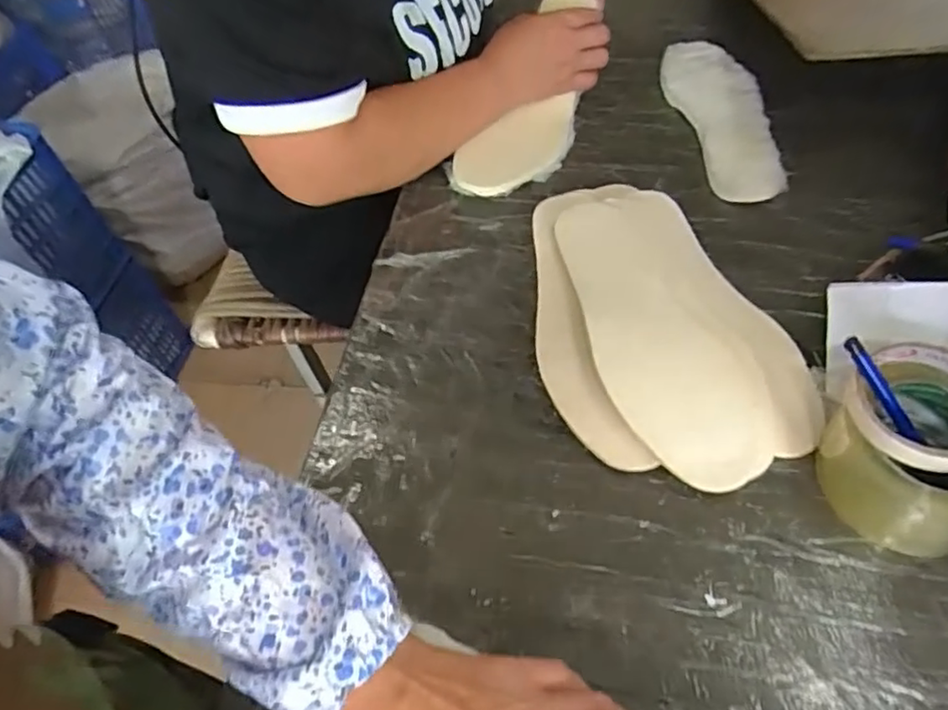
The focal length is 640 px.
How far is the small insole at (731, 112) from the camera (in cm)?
70.6
